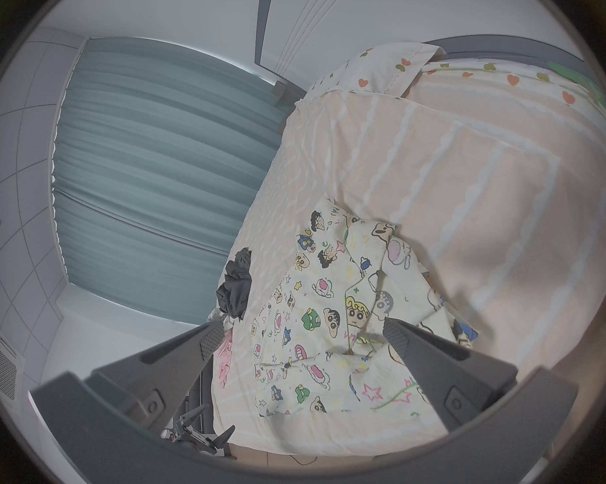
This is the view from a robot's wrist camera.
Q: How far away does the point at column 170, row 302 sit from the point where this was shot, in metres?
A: 1.950 m
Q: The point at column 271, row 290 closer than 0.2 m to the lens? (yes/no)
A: no
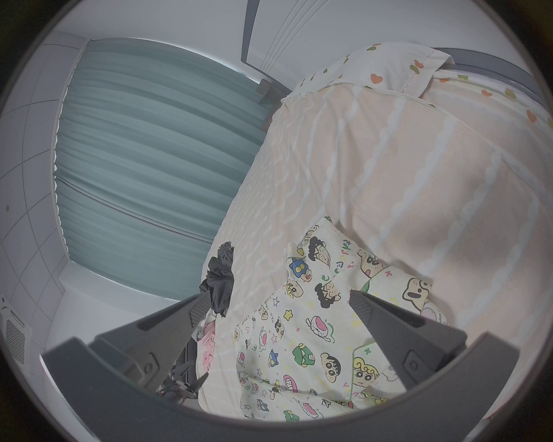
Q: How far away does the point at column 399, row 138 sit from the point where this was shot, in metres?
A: 0.157 m
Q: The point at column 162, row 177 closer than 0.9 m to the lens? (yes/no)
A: no
